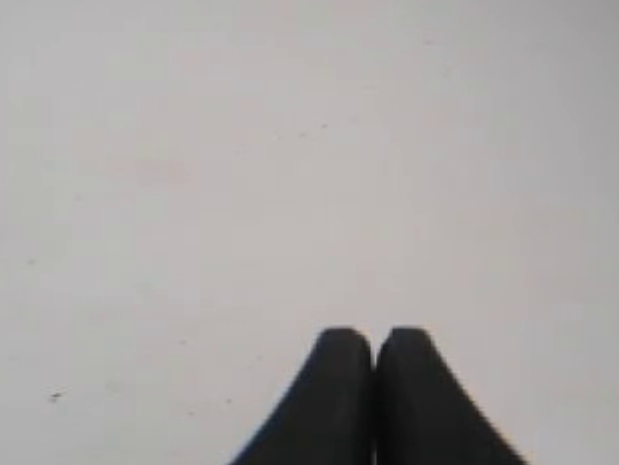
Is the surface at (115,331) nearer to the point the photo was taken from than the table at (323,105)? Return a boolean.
true
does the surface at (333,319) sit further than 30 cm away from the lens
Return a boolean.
true
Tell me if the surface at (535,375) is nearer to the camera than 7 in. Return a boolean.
false
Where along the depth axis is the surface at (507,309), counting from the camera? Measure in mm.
392 mm
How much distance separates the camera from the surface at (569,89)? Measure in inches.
20.8 in
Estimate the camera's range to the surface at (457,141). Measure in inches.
19.6 in
